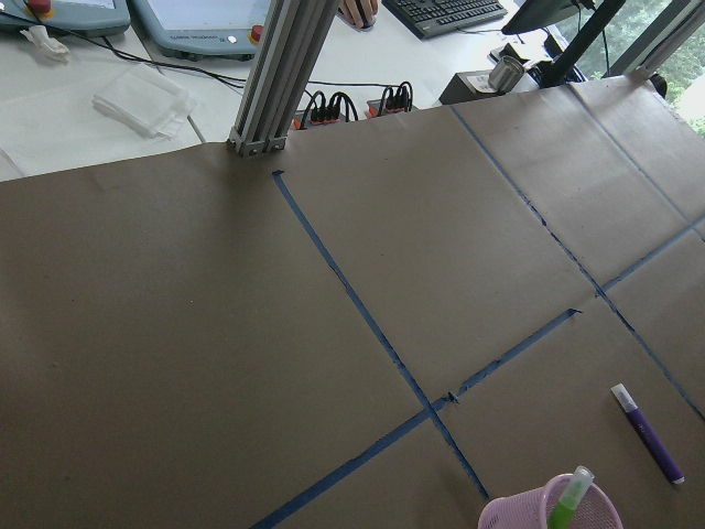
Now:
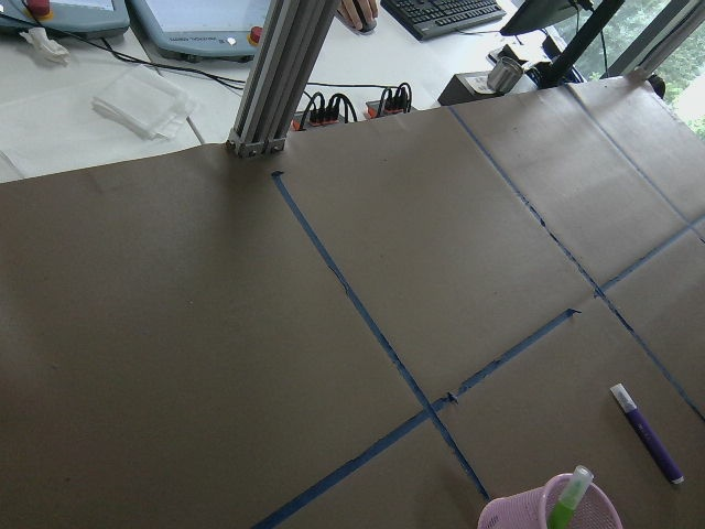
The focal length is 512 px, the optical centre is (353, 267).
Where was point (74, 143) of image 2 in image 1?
[74, 142]
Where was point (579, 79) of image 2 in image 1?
[581, 79]
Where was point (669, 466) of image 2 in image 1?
[669, 466]
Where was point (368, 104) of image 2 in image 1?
[369, 103]
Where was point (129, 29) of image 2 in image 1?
[130, 27]
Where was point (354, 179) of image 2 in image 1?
[354, 178]
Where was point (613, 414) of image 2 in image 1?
[613, 414]
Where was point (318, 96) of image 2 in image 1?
[319, 95]
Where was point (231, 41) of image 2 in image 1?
[232, 39]
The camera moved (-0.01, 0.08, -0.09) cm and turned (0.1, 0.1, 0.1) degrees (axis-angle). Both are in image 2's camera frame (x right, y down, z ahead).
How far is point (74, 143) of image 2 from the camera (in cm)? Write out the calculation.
Match in image 1: (74, 142)
Lens distortion: small
With the camera's turn undone = (74, 142) rotated by (-0.1, -0.1, -0.1) degrees = (73, 143)
Parallax in x = 73 - 74 = -1 px, too small to triangulate
Depth by eye ≈ 67.0 cm
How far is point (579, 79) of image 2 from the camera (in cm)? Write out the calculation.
Match in image 1: (581, 79)
Lens distortion: small
With the camera's turn undone = (581, 79) rotated by (-0.1, -0.1, -0.1) degrees = (579, 80)
Parallax in y = 80 - 79 = 1 px, too small to triangulate
Depth by eye ≈ 127.1 cm
